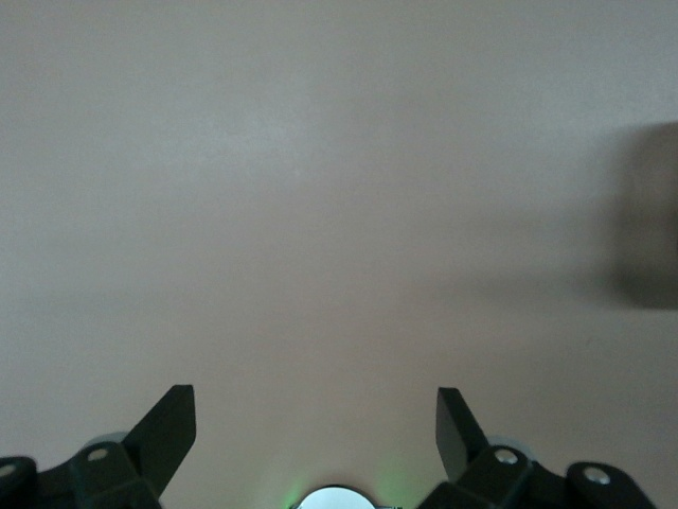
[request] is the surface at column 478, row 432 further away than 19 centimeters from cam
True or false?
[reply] False.
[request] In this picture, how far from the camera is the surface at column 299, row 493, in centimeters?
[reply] 71.0 centimeters or so.
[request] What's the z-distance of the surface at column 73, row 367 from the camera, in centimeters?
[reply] I'd say 71.7 centimeters.
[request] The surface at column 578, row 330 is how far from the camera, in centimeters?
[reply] About 59.5 centimeters from the camera.
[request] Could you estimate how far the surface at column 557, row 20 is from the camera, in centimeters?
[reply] Around 52.0 centimeters.
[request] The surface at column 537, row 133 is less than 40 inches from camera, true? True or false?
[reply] True.
